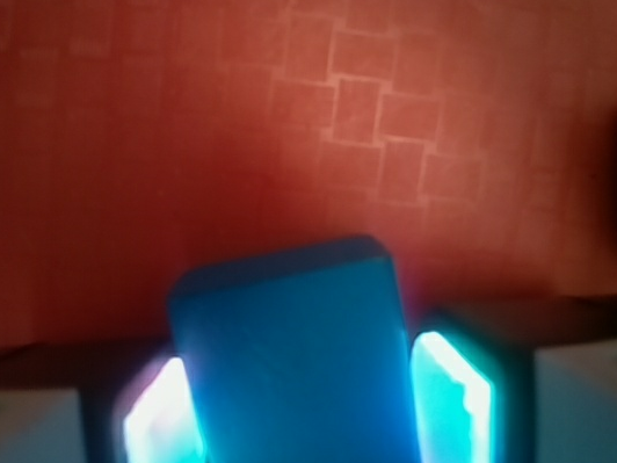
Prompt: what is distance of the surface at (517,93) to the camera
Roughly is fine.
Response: approx. 0.06 m

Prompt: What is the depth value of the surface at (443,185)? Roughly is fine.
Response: approx. 0.06 m

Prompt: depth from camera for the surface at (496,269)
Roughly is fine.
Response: approx. 0.07 m

